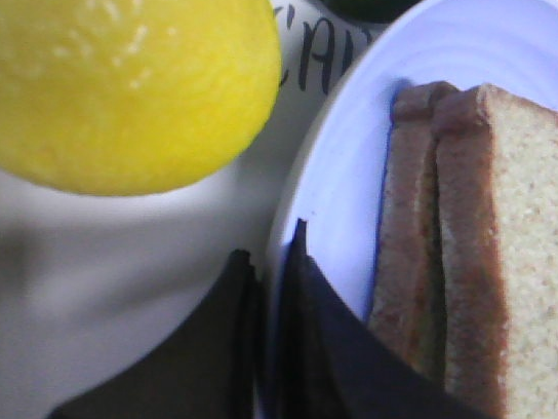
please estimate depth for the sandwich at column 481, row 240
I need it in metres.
Maybe 0.144 metres.
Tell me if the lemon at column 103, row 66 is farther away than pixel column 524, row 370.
Nope
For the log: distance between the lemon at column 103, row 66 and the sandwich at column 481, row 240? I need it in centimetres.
That's roughly 11.2 centimetres.
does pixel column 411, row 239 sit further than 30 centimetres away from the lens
Nope
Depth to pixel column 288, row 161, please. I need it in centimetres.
17.6 centimetres or so.
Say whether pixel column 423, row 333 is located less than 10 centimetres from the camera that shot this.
Nope
